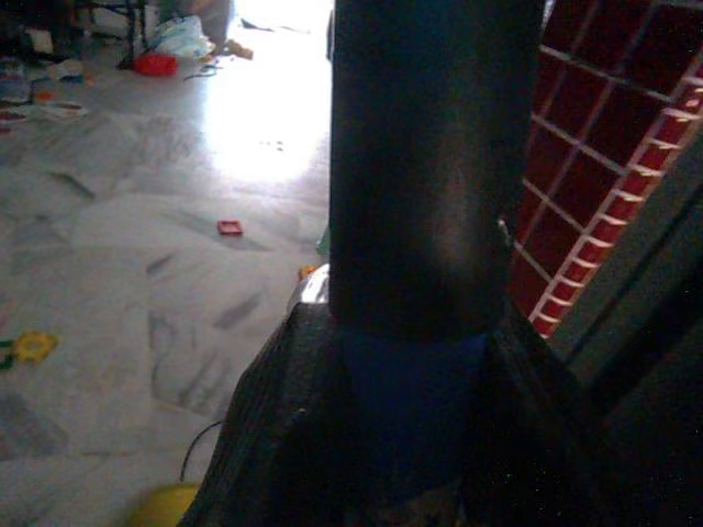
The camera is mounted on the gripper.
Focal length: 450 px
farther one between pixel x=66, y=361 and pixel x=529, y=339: pixel x=66, y=361
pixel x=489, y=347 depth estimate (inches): 2.6
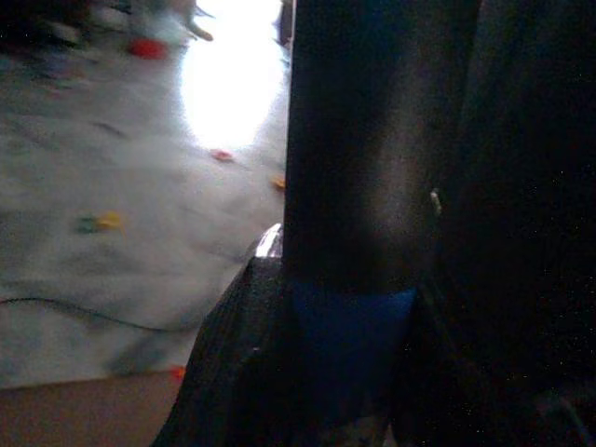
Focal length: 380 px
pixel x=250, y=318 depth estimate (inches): 2.4
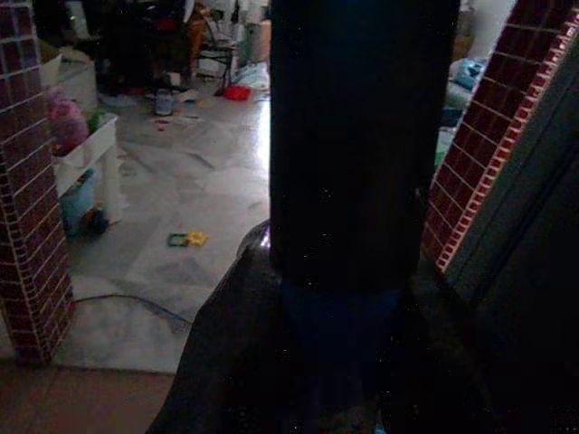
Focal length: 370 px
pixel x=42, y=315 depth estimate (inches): 31.5
